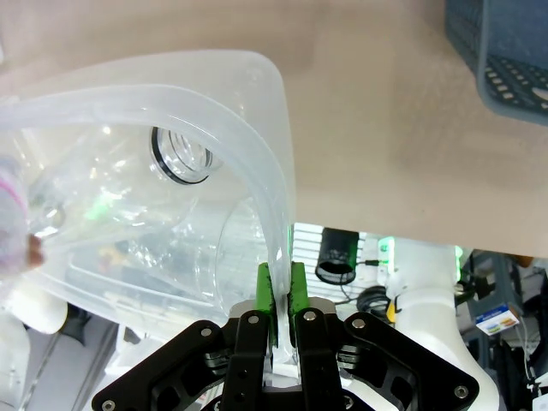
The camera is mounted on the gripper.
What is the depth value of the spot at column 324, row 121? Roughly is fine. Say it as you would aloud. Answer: Thirty-two centimetres
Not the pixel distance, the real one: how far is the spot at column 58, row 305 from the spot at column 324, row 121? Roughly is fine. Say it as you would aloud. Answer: Sixty-four centimetres
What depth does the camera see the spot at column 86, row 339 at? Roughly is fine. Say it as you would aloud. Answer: Two hundred sixty-four centimetres
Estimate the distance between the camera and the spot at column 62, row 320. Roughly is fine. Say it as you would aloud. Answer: Fifty-four centimetres
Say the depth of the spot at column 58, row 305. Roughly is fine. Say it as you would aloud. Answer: Fifty-four centimetres
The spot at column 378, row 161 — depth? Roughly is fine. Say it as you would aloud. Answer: Thirty-four centimetres
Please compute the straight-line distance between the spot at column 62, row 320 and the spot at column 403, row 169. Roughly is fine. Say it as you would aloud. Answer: Seventy-one centimetres
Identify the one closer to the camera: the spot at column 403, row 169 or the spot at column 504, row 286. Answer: The spot at column 403, row 169
